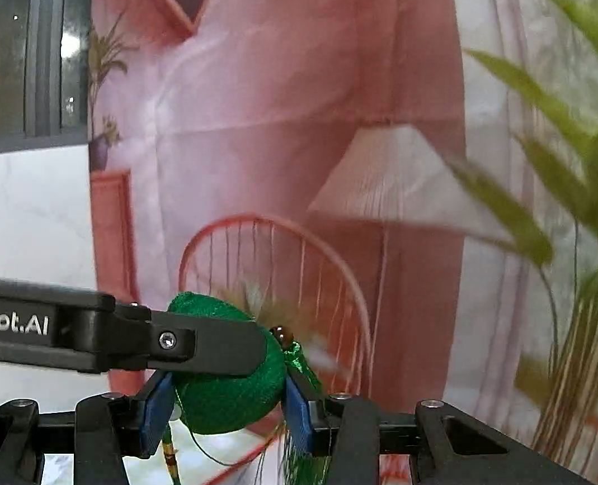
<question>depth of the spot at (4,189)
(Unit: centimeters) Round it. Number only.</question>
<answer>91</answer>
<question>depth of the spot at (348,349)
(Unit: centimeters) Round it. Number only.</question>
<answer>58</answer>
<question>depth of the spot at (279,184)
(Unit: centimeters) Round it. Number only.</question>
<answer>62</answer>
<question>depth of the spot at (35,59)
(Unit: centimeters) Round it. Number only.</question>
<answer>103</answer>
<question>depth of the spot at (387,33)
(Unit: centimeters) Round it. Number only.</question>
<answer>49</answer>
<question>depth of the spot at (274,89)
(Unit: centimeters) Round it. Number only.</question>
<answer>60</answer>
